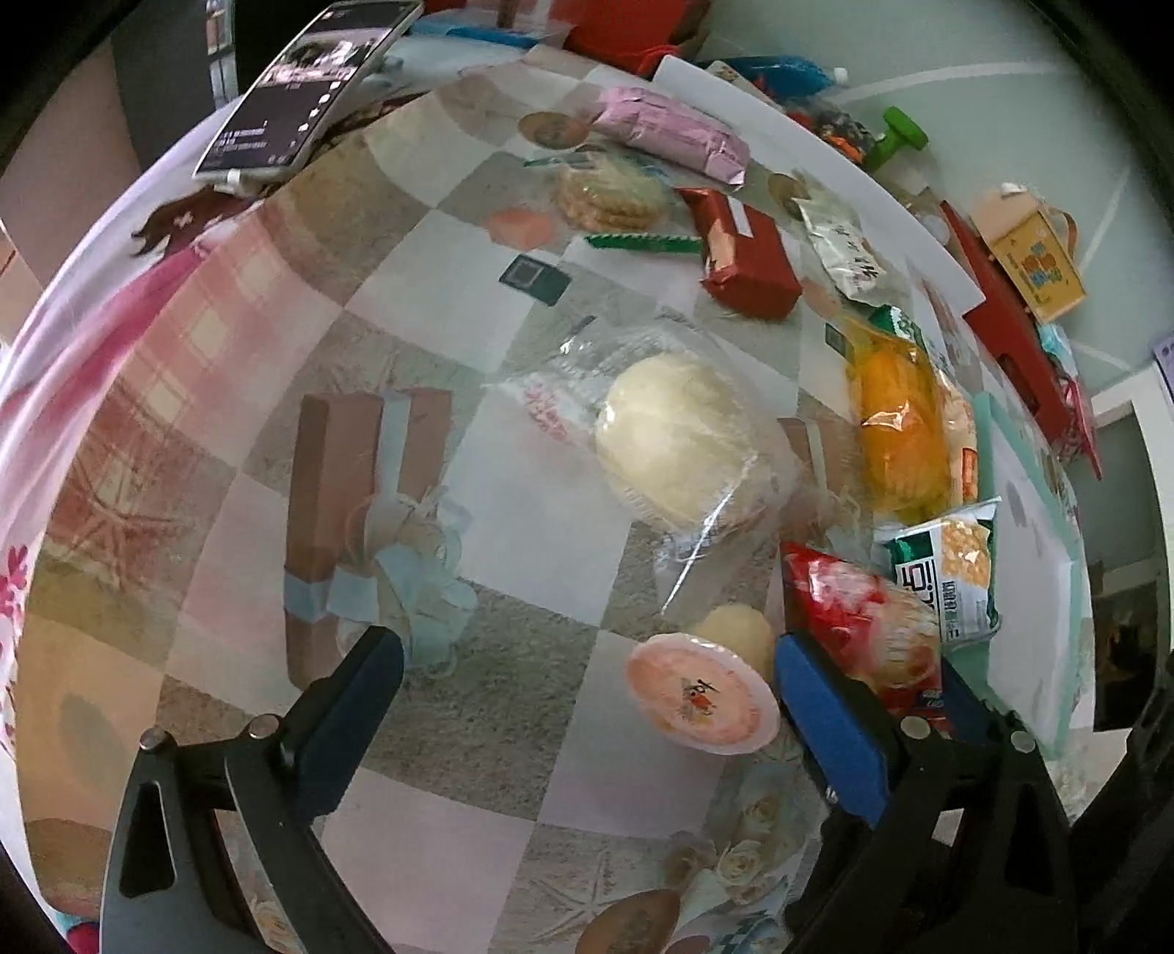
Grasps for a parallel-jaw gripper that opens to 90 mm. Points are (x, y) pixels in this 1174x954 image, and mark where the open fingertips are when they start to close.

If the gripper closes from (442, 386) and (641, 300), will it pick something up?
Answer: No

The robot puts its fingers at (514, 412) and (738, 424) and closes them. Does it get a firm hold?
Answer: No

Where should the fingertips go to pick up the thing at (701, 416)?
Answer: [[578, 327], [748, 545]]

